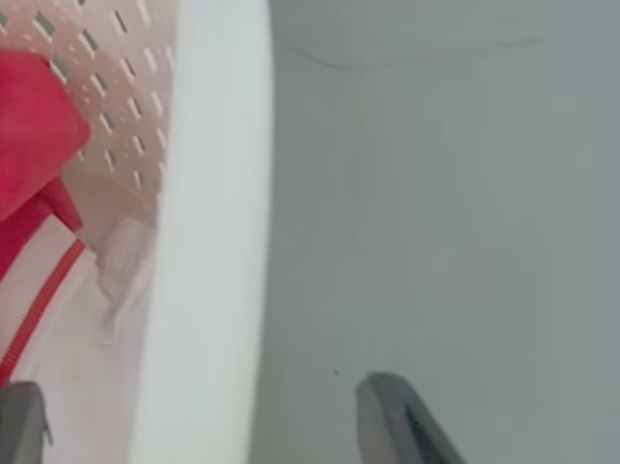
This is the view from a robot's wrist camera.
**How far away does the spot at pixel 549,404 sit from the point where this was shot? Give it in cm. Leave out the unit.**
24.9

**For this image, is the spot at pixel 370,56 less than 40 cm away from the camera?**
Yep

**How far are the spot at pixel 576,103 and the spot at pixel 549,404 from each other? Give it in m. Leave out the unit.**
0.102

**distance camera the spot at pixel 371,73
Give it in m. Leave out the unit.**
0.281

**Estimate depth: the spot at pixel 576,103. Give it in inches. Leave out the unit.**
11.1

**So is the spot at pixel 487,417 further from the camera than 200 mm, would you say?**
Yep

